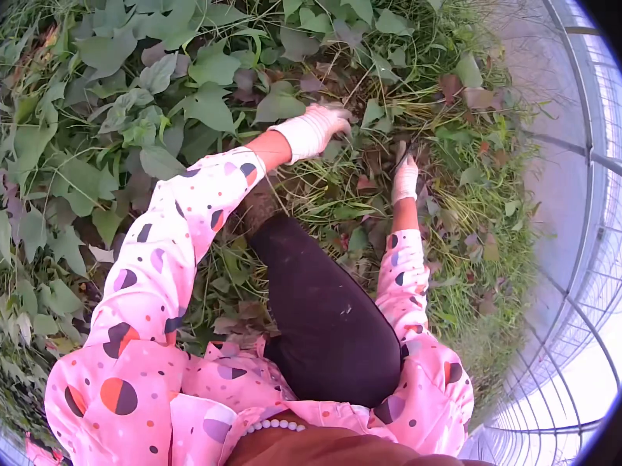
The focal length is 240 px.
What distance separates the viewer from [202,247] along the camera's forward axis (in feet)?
0.979

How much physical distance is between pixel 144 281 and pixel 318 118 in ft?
1.082

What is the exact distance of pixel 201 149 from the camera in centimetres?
35.2

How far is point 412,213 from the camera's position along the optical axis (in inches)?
18.87

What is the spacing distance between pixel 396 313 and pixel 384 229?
9.65 inches

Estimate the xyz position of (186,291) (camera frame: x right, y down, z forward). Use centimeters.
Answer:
(-14.4, 6.9, 24.7)

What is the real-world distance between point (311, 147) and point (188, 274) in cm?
26.0

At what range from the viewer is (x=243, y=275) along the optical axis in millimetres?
468

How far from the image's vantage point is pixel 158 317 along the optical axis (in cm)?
18.8

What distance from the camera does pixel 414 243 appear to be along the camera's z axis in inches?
17.40

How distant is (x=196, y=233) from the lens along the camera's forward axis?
10.82 inches

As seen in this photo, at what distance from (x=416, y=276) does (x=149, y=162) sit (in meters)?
0.469

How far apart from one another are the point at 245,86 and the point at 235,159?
0.145 meters

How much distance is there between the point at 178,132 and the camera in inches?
10.90

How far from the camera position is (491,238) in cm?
54.2

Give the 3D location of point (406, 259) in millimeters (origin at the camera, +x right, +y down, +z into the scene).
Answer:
(185, 50, 433)

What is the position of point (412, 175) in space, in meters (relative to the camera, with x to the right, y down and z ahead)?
(0.224, -0.123, 0.481)

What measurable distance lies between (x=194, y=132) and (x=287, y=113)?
15.2cm
